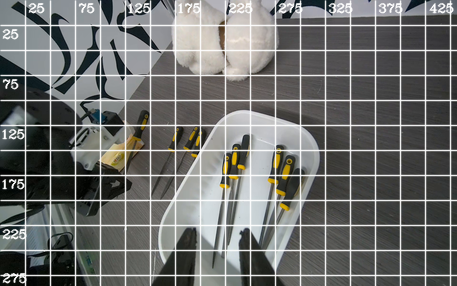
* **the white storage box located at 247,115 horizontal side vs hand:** right
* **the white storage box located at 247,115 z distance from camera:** 0.267 meters
